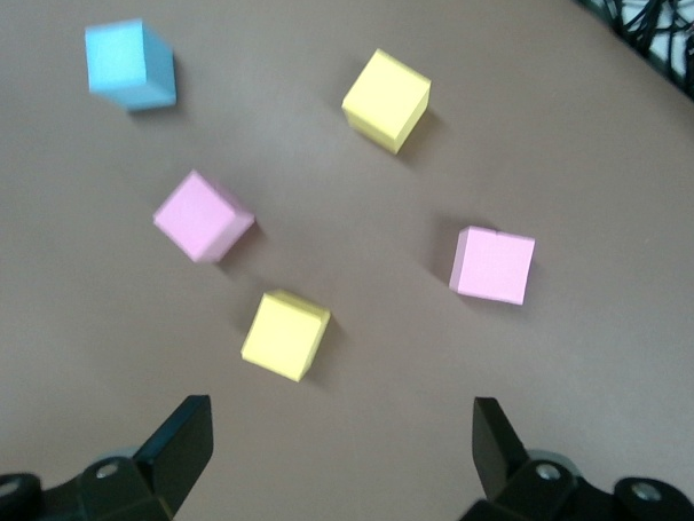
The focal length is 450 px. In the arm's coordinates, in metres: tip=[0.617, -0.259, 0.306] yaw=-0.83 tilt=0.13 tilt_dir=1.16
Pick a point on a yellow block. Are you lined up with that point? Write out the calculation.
Yellow block: pixel (289, 326)
Going straight down, the gripper lands at: (377, 322)
Error right in the image ≈ -0.081 m
Error up in the image ≈ 0.003 m
Image right, in the arm's axes = (cos(yaw), sin(yaw)) = (cos(-0.83), sin(-0.83)) = (0.675, -0.738)
Image up, in the arm's axes = (-sin(yaw), cos(yaw)) = (0.738, 0.675)
Move = error right · image right + error up · image up = -0.081 · (0.675, -0.738) + 0.003 · (0.738, 0.675) = (-0.052, 0.062) m
Goal = tip + move = (0.617, -0.259) + (-0.052, 0.062) = (0.565, -0.197) m
Length of the move = √((-0.052)² + 0.062²) = 0.081 m
Lined up (within 0.02 m)? 0.081 ≥ 0.02, so no
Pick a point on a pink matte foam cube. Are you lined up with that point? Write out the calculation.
Pink matte foam cube: pixel (199, 215)
Going straight down, the gripper lands at: (377, 322)
Error right in the image ≈ -0.169 m
Error up in the image ≈ 0.112 m
Image right, in the arm's axes = (cos(yaw), sin(yaw)) = (cos(-0.83), sin(-0.83)) = (0.675, -0.738)
Image up, in the arm's axes = (-sin(yaw), cos(yaw)) = (0.738, 0.675)
Move = error right · image right + error up · image up = -0.169 · (0.675, -0.738) + 0.112 · (0.738, 0.675) = (-0.031, 0.200) m
Goal = tip + move = (0.617, -0.259) + (-0.031, 0.200) = (0.586, -0.059) m
Length of the move = √((-0.031)² + 0.200²) = 0.202 m
Lined up (within 0.02 m)? 0.202 ≥ 0.02, so no
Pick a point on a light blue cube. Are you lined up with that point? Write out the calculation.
Light blue cube: pixel (128, 57)
Going straight down, the gripper lands at: (377, 322)
Error right in the image ≈ -0.239 m
Error up in the image ≈ 0.271 m
Image right, in the arm's axes = (cos(yaw), sin(yaw)) = (cos(-0.83), sin(-0.83)) = (0.675, -0.738)
Image up, in the arm's axes = (-sin(yaw), cos(yaw)) = (0.738, 0.675)
Move = error right · image right + error up · image up = -0.239 · (0.675, -0.738) + 0.271 · (0.738, 0.675) = (0.039, 0.359) m
Goal = tip + move = (0.617, -0.259) + (0.039, 0.359) = (0.656, 0.100) m
Length of the move = √(0.039² + 0.359²) = 0.361 m
Lined up (within 0.02 m)? 0.361 ≥ 0.02, so no
